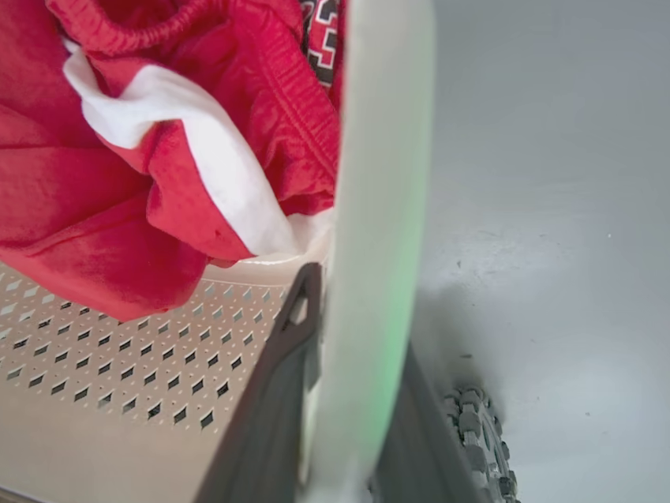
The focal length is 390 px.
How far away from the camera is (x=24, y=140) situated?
142 millimetres

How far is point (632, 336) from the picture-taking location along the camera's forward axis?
0.237 metres

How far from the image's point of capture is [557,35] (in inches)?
6.94

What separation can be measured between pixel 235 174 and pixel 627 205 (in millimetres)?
198

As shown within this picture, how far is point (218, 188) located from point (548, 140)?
0.164 m

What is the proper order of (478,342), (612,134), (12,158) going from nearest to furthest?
(12,158) < (612,134) < (478,342)

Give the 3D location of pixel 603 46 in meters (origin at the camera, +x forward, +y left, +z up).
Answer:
(0.174, -0.121, 0.093)

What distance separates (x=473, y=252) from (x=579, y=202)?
0.199ft

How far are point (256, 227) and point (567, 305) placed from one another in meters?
0.195

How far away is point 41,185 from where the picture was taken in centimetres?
14.3

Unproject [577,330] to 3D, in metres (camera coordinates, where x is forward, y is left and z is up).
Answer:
(0.243, -0.151, -0.049)

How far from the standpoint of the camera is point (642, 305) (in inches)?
8.87

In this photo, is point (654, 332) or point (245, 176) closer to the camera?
point (245, 176)

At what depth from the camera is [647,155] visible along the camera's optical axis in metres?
0.190

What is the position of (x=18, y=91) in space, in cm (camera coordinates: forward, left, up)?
(14.4, 12.1, 6.1)

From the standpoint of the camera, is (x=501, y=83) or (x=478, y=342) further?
(x=478, y=342)

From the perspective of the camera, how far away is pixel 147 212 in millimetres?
159

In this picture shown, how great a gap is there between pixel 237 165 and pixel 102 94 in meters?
0.057

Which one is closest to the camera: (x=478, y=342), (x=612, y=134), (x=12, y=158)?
(x=12, y=158)

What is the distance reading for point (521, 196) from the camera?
0.213 m

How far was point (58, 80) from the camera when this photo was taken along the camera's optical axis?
14.8 centimetres

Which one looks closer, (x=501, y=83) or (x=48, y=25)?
(x=48, y=25)

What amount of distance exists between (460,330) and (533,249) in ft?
0.236
